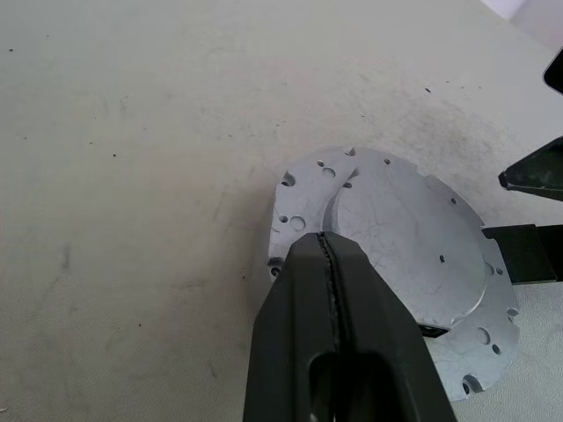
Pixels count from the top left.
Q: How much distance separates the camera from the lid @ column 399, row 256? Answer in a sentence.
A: The lid @ column 399, row 256 lies at roughly 12.1 cm from the camera.
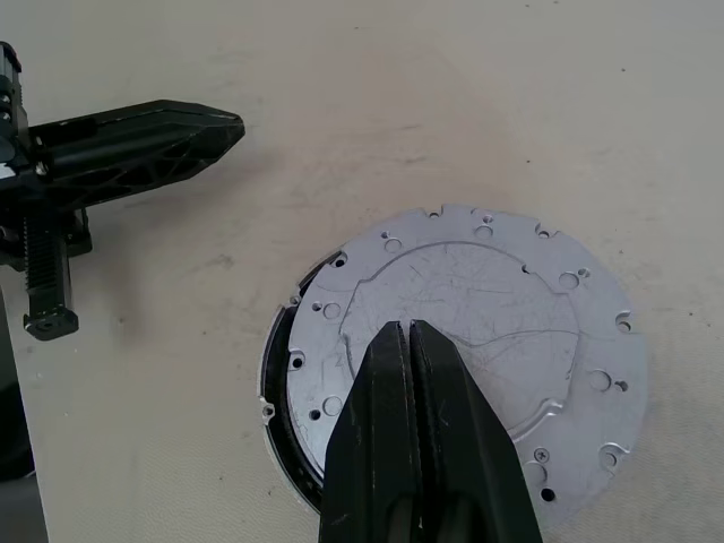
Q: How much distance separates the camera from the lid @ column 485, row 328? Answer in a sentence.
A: The lid @ column 485, row 328 lies at roughly 10.2 cm from the camera.
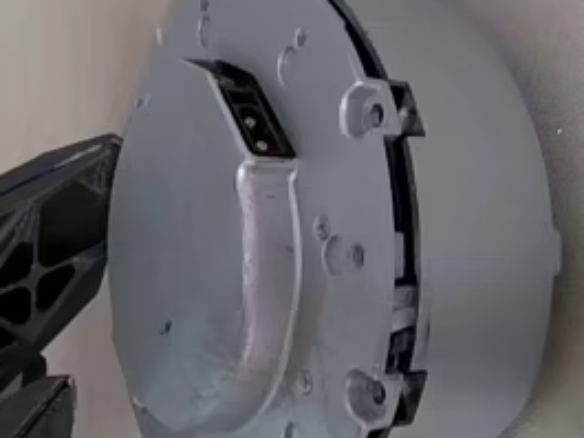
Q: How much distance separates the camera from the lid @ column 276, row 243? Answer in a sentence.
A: The lid @ column 276, row 243 lies at roughly 11.6 cm from the camera.
